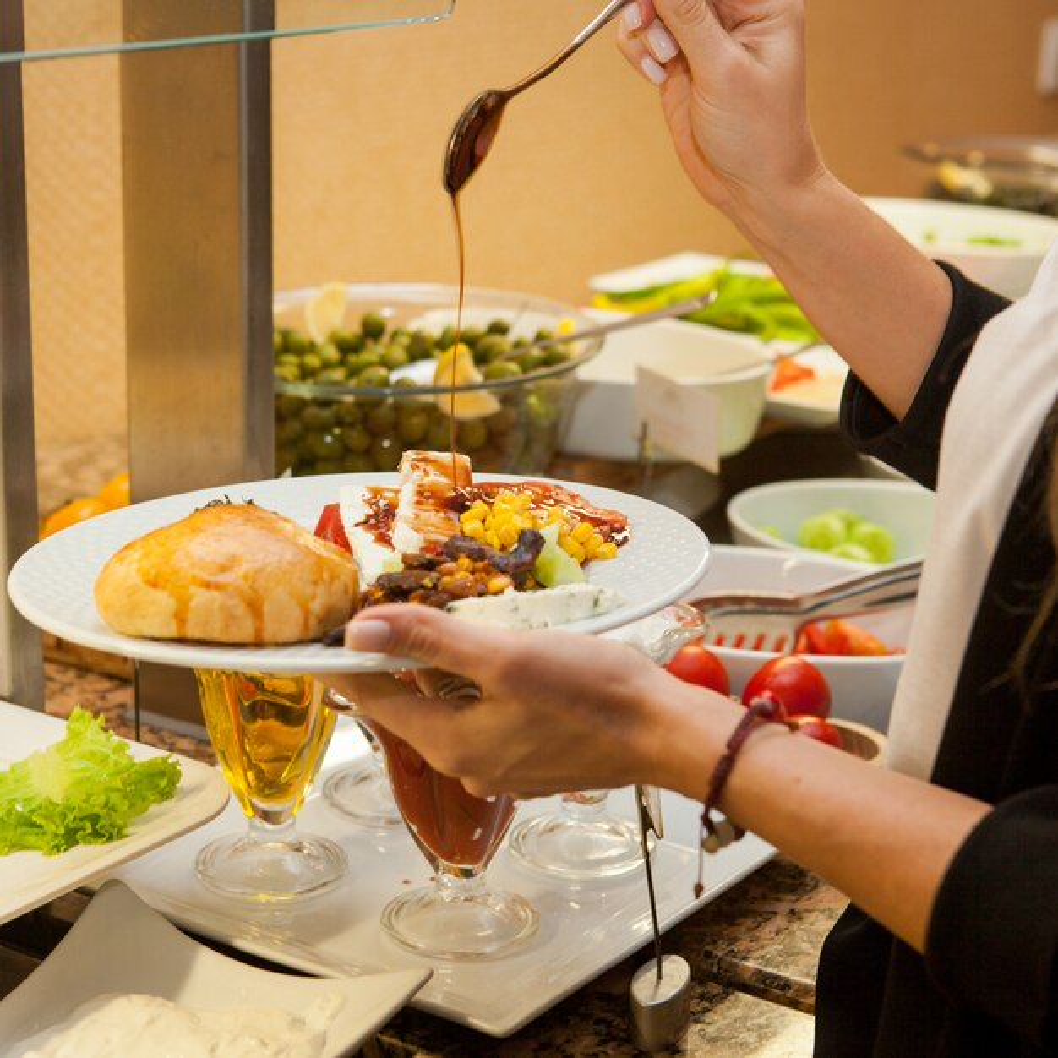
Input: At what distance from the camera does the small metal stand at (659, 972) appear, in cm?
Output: 112.1 cm.
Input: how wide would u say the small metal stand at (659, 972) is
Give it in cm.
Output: About 2.4 cm across.
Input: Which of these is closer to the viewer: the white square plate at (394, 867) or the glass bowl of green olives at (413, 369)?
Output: The white square plate is closer.
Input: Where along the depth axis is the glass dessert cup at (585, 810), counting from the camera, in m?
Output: It's about 1.278 m away.
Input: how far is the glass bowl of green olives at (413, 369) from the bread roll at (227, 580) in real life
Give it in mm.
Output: Best guess: 682 mm.
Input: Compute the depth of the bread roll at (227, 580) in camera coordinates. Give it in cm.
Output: 102.2 cm, roughly.
